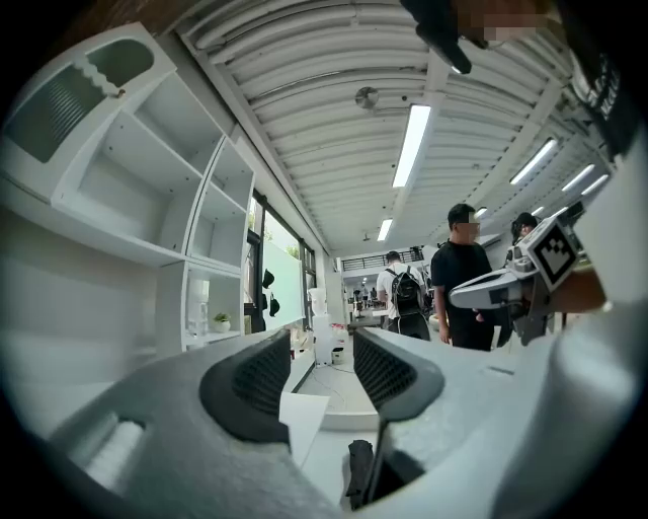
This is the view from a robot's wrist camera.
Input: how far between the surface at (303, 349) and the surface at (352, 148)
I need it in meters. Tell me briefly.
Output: Straight line: 2.90 meters.
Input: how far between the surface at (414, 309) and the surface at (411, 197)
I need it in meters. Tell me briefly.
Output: Straight line: 2.33 meters.
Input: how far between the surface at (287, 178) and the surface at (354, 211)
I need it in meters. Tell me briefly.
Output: Straight line: 1.69 meters.
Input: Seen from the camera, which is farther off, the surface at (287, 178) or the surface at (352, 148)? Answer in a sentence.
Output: The surface at (287, 178) lies farther out.
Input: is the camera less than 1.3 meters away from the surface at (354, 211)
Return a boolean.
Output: False
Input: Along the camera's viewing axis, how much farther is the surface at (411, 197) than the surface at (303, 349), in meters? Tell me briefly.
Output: Around 0.62 meters deeper.
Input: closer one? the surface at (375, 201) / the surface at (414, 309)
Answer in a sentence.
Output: It looks like the surface at (414, 309) is nearer.
